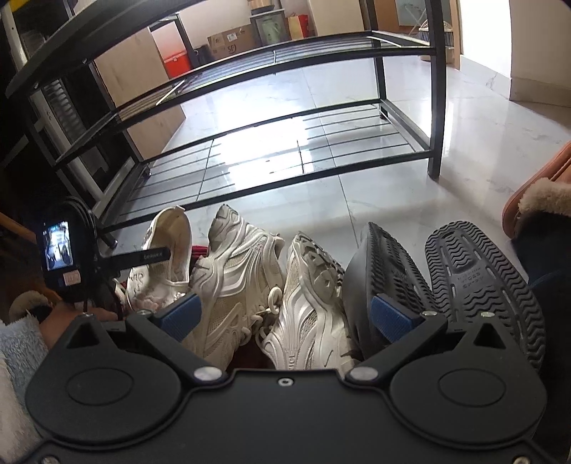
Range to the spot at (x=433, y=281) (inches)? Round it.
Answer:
The estimated depth of the spot at (x=433, y=281) from the camera is 11 in.
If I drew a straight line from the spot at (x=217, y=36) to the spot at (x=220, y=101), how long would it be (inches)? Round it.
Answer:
The distance separating the spot at (x=217, y=36) and the spot at (x=220, y=101) is roughly 68 in.
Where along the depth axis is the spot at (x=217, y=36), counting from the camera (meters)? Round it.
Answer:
The spot at (x=217, y=36) appears at a camera distance of 2.14 m.
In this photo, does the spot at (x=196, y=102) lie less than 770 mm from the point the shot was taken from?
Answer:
No
